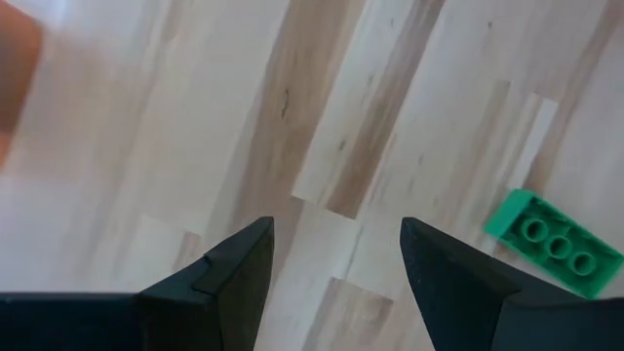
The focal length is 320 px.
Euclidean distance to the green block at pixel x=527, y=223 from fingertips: 0.126m.
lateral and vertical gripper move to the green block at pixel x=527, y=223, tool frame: Right by 0.108m; down by 0.027m.
